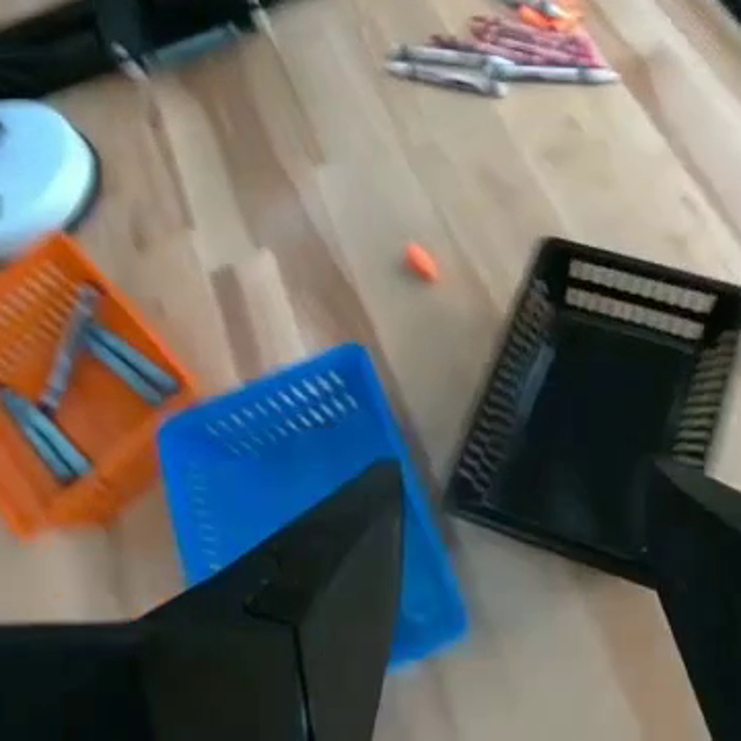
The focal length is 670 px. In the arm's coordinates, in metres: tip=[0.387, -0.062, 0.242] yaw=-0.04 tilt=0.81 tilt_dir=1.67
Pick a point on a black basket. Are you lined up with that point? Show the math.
Black basket: at (610, 373)
Where the gripper would land if lowered straight down: (562, 618)
Error right in the picture ≈ 0.035 m
Error up in the picture ≈ 0.130 m
Picture right, in the arm's axes = (cos(yaw), sin(yaw)) = (cos(-0.04), sin(-0.04)) = (0.999, -0.040)
Picture up, in the arm's axes = (-sin(yaw), cos(yaw)) = (0.040, 0.999)
Move = error right × picture right + error up × picture up = 0.035 × (0.999, -0.040) + 0.130 × (0.040, 0.999) = (0.040, 0.128) m
Target = tip + move = (0.387, -0.062) + (0.040, 0.128) = (0.427, 0.066) m
Length of the move = √(0.040² + 0.128²) = 0.134 m
Lined up (within 0.02 m)? 0.134 ≥ 0.02, so no
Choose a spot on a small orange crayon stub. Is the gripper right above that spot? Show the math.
Small orange crayon stub: at (422, 264)
Where the gripper would land if lowered straight down: (562, 618)
Error right in the picture ≈ -0.074 m
Error up in the picture ≈ 0.207 m
Picture right, in the arm's axes = (cos(yaw), sin(yaw)) = (cos(-0.04), sin(-0.04)) = (0.999, -0.040)
Picture up, in the arm's axes = (-sin(yaw), cos(yaw)) = (0.040, 0.999)
Move = error right × picture right + error up × picture up = -0.074 × (0.999, -0.040) + 0.207 × (0.040, 0.999) = (-0.066, 0.210) m
Target = tip + move = (0.387, -0.062) + (-0.066, 0.210) = (0.321, 0.148) m
Length of the move = √((-0.066)² + 0.210²) = 0.220 m
Lined up (within 0.02 m)? 0.220 ≥ 0.02, so no
